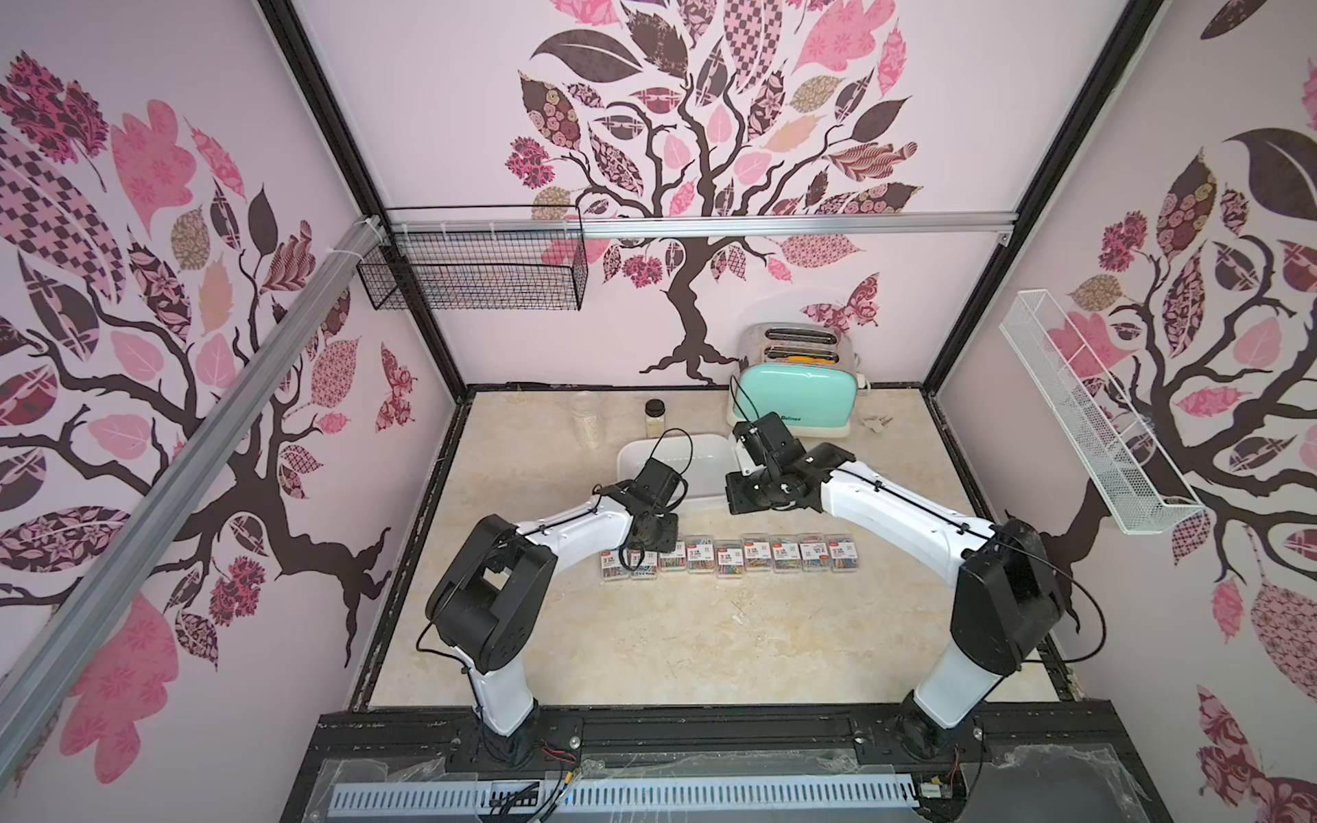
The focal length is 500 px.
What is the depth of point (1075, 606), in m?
0.85
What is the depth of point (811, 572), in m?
0.92
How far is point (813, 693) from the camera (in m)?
0.80
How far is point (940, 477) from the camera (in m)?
1.07
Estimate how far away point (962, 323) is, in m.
1.10
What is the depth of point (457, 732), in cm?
75.5
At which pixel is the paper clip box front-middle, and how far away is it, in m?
(647, 568), 0.918 m
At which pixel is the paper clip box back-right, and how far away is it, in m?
(786, 549), 0.935 m
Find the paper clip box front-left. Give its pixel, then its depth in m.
(699, 549), 0.933 m
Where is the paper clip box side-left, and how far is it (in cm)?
(730, 556), 92.1 cm
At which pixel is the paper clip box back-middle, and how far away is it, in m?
(815, 551), 0.932 m
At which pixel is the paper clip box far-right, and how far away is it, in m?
(757, 546), 0.936 m
